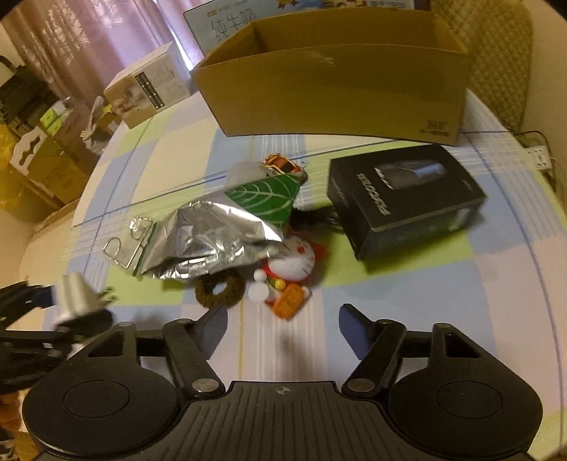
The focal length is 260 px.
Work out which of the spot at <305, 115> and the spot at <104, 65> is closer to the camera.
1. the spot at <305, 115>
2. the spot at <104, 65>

1

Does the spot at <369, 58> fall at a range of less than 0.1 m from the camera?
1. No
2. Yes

1

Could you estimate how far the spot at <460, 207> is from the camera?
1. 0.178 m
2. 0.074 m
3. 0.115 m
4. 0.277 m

1

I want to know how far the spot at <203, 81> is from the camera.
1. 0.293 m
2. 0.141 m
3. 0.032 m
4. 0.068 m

1

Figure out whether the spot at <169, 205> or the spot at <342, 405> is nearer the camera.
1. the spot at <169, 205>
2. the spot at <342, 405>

2

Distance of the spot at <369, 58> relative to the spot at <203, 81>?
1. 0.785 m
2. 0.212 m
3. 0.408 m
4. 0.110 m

2

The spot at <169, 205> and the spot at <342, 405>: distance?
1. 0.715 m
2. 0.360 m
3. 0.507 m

2

